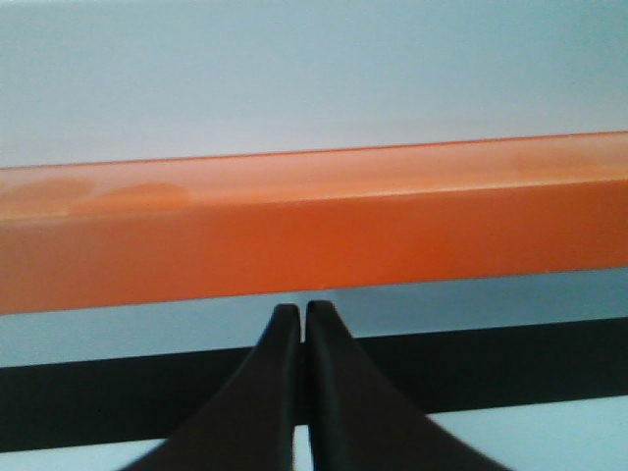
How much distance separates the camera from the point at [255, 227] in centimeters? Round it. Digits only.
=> 11
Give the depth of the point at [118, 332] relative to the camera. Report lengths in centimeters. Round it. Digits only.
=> 17
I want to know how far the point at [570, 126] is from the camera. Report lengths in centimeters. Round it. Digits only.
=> 13
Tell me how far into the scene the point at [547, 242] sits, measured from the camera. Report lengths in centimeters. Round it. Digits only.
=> 11
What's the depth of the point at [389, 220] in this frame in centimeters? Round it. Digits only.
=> 11
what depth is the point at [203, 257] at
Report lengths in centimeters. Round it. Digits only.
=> 11
